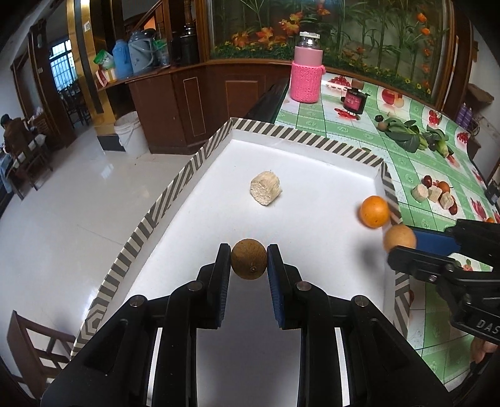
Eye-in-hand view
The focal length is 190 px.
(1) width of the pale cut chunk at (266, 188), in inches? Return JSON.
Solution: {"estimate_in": 1.3}
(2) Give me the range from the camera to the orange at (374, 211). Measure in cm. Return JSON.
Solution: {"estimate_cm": 16.8}
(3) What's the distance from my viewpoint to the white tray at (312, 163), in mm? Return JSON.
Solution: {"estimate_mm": 251}
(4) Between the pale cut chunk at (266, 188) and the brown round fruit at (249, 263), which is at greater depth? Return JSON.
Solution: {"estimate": "pale cut chunk"}
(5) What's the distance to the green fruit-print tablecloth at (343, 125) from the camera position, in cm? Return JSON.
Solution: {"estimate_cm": 35.2}
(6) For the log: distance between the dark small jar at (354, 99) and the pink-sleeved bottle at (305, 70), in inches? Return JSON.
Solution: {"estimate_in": 5.7}
